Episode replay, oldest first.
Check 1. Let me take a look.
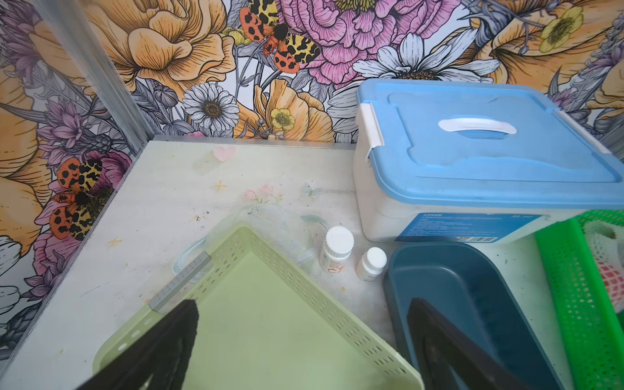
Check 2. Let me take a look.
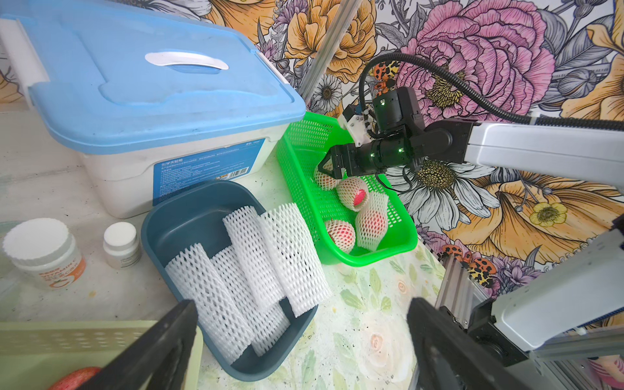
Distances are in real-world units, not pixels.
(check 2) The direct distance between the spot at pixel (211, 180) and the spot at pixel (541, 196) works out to 74.0 cm.
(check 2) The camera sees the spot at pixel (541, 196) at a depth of 52.1 cm.
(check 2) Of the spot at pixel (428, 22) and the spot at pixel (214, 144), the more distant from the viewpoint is the spot at pixel (428, 22).
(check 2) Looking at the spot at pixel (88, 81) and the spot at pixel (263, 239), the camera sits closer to the spot at pixel (88, 81).
